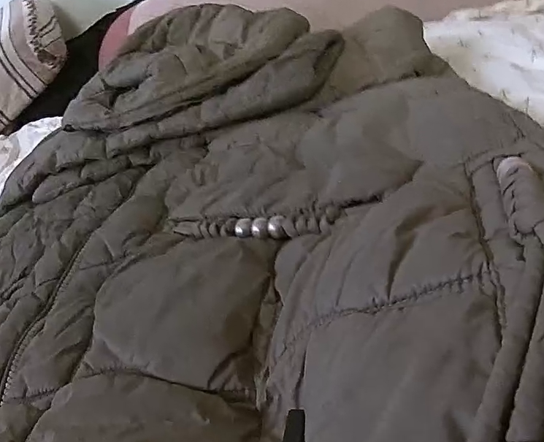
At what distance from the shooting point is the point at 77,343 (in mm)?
188

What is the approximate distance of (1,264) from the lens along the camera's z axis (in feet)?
1.157

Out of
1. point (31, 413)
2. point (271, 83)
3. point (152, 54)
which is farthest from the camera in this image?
point (152, 54)

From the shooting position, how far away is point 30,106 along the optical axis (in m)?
0.842

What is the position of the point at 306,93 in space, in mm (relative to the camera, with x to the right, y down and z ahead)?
(25, -101, 345)

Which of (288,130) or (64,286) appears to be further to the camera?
(288,130)

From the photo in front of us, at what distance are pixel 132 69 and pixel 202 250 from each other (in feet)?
1.026

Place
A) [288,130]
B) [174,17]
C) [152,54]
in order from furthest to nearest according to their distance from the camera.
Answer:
[174,17] → [152,54] → [288,130]

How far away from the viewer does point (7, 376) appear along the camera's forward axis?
192 millimetres

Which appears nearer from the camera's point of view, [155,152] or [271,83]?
[271,83]

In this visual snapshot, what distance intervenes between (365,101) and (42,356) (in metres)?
0.252

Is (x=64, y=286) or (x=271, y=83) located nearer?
(x=64, y=286)

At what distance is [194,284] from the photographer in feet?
0.621

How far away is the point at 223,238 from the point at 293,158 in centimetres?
8.5

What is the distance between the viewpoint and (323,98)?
0.348 meters

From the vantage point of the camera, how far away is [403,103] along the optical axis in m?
0.275

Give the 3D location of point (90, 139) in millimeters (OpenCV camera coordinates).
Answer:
(-179, -85, 418)

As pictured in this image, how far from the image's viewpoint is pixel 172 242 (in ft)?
0.782

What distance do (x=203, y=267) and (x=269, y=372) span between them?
6.8 cm

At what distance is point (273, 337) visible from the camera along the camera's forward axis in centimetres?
15.8

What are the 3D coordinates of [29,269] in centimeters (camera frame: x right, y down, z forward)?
(-19.1, 2.9, 31.5)

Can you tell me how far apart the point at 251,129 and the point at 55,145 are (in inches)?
9.61

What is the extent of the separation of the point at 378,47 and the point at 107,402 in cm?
36.8
